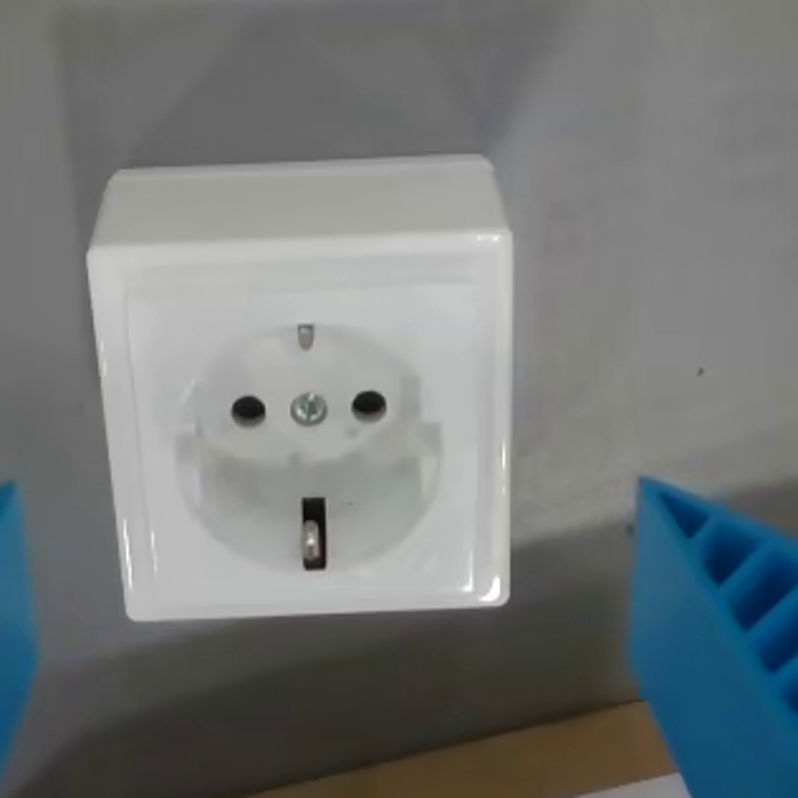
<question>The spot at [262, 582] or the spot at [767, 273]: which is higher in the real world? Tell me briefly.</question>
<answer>Of the spot at [262, 582] and the spot at [767, 273], the spot at [262, 582] is higher.</answer>
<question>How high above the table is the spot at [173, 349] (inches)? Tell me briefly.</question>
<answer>The spot at [173, 349] is 1.9 inches above the table.</answer>
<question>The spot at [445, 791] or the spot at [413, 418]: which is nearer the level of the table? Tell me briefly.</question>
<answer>The one that's lower is the spot at [445, 791].</answer>
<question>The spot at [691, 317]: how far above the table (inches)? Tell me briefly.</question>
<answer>The spot at [691, 317] is 0.0 inches above the table.</answer>
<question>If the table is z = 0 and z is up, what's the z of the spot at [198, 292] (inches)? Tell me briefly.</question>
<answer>Relative to the table, the height of the spot at [198, 292] is 1.9 inches.</answer>
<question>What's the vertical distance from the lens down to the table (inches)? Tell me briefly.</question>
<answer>The lens's height over the table is 10.0 inches.</answer>
